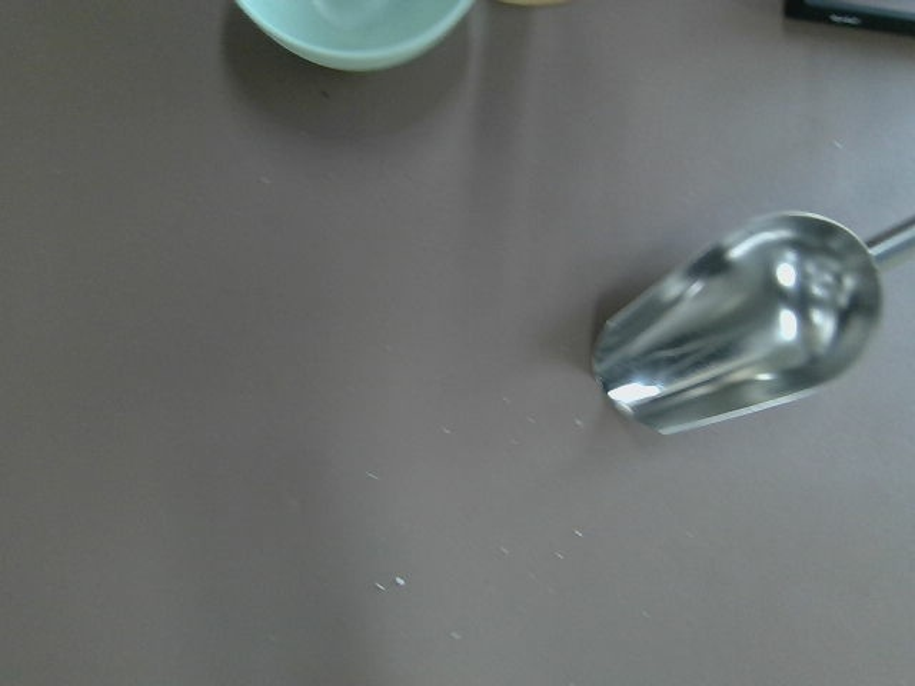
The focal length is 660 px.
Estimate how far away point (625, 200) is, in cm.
38.1
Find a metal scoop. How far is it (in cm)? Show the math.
Position in the image: (758, 322)
Edge pixels: (719, 243), (813, 390)
Apparent size = √((813 − 719)² + (390 − 243)²) = 174 px
Actual size ≈ 9.3 cm
Depth = focal length × actual size / apparent size = 660 × 9.3 / 174 = 35.3 cm
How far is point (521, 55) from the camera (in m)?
0.38
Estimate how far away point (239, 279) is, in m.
0.36
